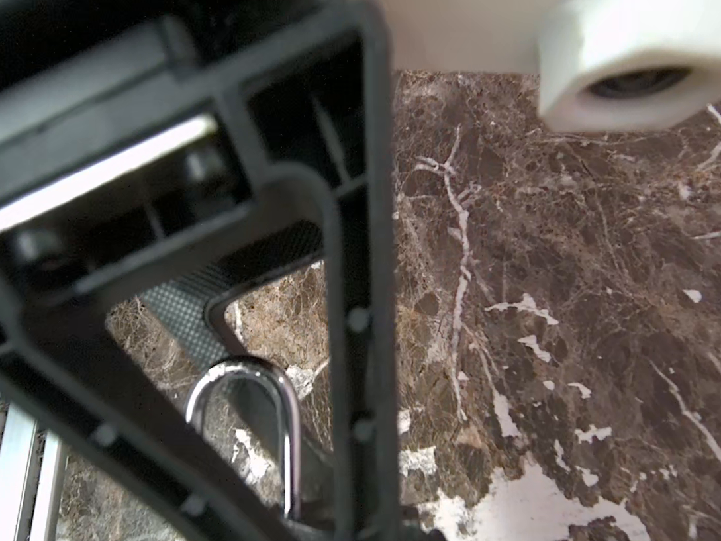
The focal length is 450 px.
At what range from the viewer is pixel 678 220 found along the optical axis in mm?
330

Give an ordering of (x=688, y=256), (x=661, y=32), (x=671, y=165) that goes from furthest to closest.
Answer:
(x=671, y=165)
(x=688, y=256)
(x=661, y=32)

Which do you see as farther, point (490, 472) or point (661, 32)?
point (490, 472)

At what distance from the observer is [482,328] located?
29.5cm

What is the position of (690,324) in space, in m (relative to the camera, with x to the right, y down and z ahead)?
(0.208, 0.033, 0.290)

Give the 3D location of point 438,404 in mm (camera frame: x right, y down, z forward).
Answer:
(47, 78, 271)

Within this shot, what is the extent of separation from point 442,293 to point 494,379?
0.210ft

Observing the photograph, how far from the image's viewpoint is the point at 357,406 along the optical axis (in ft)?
0.20

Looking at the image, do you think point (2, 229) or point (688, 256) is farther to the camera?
point (688, 256)

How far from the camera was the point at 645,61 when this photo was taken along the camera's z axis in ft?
0.26

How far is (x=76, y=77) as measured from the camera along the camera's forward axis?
47mm

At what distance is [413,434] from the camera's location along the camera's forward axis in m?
0.26

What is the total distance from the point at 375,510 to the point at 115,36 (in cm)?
6.5

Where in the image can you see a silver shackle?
(292,445)

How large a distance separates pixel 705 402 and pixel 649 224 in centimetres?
12.1

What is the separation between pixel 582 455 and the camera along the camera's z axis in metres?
0.25

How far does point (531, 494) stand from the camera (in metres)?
0.24

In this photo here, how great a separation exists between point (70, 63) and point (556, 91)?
0.08m
